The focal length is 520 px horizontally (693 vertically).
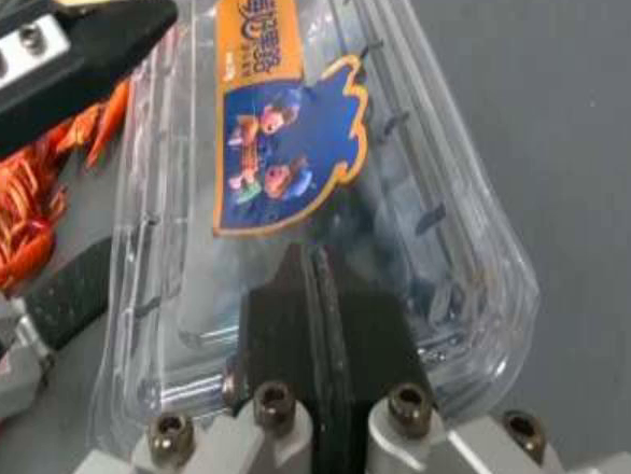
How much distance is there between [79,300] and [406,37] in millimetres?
171

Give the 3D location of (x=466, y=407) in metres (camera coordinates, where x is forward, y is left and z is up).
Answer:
(0.136, -0.038, -0.033)

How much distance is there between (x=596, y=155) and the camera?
0.167 m

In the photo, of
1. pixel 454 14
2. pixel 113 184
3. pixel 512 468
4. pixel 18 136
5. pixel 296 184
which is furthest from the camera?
pixel 113 184

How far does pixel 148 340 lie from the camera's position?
0.642 feet

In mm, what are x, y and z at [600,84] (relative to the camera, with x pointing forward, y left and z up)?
(179, -92, 37)

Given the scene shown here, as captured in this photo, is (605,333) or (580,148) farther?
(580,148)

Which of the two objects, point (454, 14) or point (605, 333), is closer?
point (605, 333)

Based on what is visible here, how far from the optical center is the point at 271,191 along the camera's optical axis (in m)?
0.169

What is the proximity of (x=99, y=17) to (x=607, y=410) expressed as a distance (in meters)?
0.151

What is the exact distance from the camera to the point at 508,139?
18.4cm

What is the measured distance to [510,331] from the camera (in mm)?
147

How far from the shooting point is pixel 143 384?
0.617 feet

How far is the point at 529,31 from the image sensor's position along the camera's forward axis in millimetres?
205

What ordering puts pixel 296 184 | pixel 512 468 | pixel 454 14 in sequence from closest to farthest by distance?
pixel 512 468, pixel 296 184, pixel 454 14

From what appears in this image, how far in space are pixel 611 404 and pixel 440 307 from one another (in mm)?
43

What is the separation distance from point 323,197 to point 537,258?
64 mm

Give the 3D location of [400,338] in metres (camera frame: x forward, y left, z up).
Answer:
(0.108, -0.017, -0.016)

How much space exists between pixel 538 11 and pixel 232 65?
11.8 cm

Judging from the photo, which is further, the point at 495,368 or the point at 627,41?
the point at 627,41

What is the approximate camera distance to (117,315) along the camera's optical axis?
22.5cm

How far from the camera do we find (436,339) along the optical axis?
145mm

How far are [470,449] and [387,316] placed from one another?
1.49 inches
